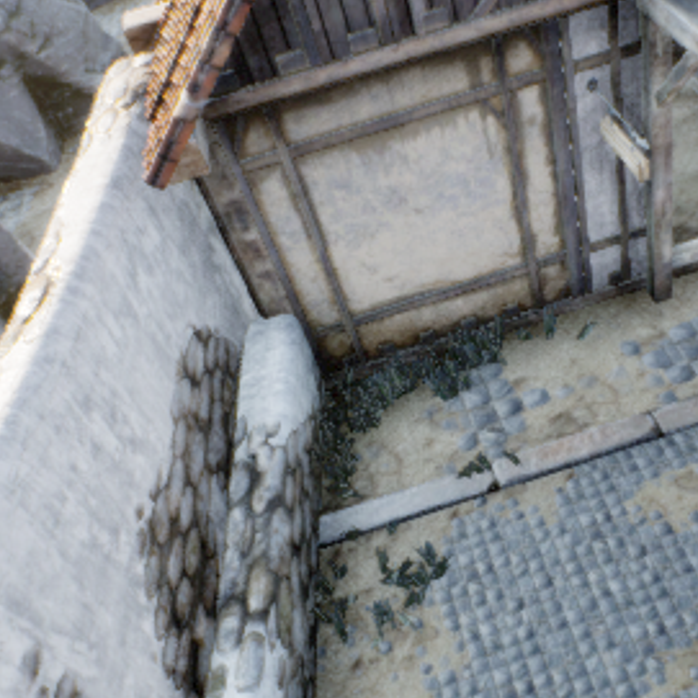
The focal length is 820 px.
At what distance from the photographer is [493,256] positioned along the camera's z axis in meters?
7.46

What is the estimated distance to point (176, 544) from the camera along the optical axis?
545 cm

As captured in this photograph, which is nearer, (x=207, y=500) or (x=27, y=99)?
(x=207, y=500)

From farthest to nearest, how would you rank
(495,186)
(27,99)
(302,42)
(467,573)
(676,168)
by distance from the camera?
(27,99), (676,168), (495,186), (467,573), (302,42)

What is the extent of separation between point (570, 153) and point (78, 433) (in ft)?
14.8

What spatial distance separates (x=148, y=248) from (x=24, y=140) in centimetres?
797

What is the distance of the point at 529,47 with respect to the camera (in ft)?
20.6

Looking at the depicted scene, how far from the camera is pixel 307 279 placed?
7350 mm

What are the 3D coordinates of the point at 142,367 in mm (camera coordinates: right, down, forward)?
(-1289, 138, 5561)

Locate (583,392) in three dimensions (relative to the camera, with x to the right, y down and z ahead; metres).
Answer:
(2.13, 0.41, 7.15)

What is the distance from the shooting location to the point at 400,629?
6016 millimetres

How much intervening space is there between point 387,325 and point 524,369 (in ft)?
4.42

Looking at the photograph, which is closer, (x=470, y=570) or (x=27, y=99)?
(x=470, y=570)

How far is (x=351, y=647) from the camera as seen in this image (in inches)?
238

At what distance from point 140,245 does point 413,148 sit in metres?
2.27

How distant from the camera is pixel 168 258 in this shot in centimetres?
635

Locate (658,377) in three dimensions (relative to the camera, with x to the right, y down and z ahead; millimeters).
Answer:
(2773, 265, 7031)

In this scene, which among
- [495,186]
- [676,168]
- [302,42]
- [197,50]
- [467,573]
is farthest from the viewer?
[676,168]

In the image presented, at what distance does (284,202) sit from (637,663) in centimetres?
440

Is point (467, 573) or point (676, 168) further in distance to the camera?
point (676, 168)

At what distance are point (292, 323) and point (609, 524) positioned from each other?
10.6 feet

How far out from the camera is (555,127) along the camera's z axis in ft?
22.0

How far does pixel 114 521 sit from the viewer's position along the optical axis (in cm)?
480
